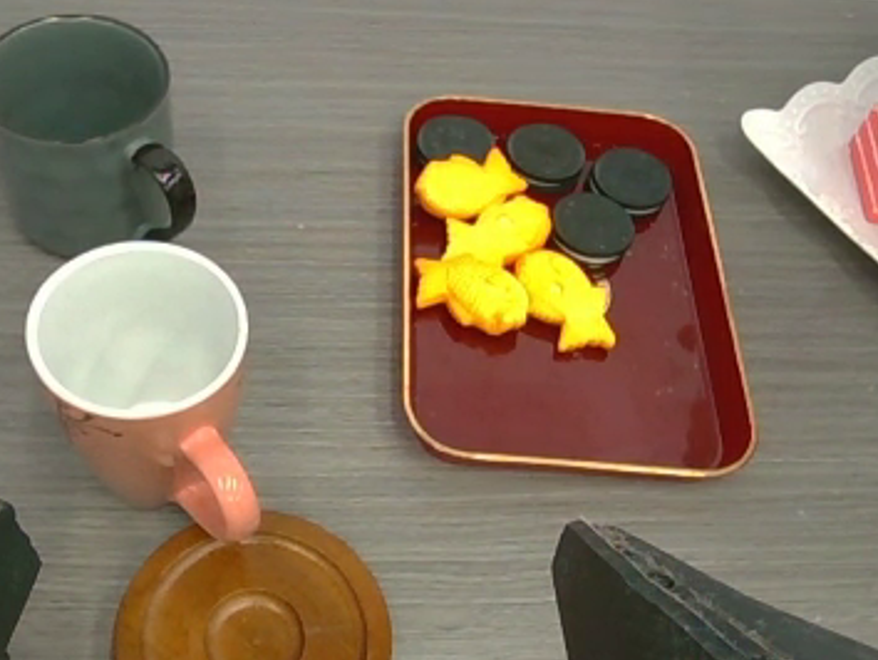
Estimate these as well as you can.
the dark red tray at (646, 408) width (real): 0.167 metres.
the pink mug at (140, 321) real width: 0.067 metres.
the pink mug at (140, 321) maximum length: 0.109 metres.
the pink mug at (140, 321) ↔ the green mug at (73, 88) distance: 0.161 metres.
